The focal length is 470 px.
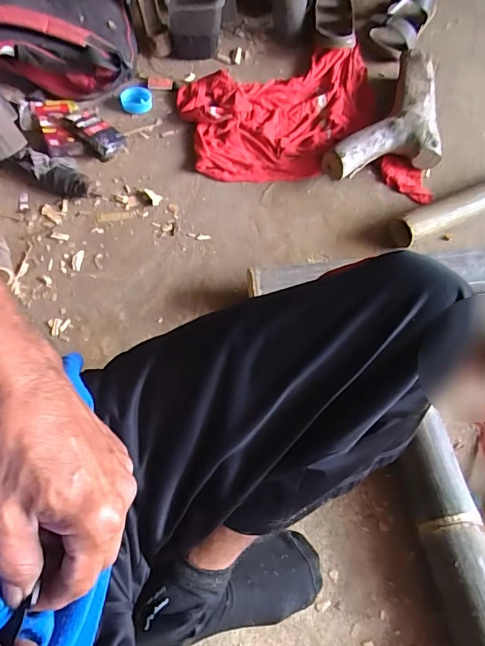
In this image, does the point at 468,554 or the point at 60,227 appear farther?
the point at 60,227

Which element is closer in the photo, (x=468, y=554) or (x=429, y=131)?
(x=468, y=554)

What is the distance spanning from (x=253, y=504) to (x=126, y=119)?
745 millimetres

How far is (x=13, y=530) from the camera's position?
257 millimetres

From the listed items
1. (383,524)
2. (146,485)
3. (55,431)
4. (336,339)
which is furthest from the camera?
(383,524)

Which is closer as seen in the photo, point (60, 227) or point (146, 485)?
point (146, 485)

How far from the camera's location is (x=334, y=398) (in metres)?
0.332

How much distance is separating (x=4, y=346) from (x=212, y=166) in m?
0.621

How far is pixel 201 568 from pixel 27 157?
0.681 metres

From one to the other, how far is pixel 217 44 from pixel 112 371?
30.11 inches

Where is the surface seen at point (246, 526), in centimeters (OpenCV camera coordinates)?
(0.3, 17.3, 40.0)

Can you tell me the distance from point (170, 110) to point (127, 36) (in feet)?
0.479

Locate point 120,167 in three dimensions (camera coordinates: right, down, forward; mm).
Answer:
(-213, -271, 817)

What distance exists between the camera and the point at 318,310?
0.338 metres

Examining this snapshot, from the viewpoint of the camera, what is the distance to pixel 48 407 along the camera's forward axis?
0.270 meters

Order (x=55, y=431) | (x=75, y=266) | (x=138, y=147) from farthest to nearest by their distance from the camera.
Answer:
1. (x=138, y=147)
2. (x=75, y=266)
3. (x=55, y=431)

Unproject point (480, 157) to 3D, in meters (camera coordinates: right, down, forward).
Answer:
(0.431, -0.299, 0.851)

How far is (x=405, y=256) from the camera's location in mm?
351

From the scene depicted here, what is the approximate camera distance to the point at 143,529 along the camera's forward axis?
37.3cm

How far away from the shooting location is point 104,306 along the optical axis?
69.6 centimetres

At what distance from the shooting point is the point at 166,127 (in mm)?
854

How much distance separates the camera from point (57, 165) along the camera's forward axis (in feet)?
2.589

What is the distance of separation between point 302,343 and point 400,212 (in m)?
0.527
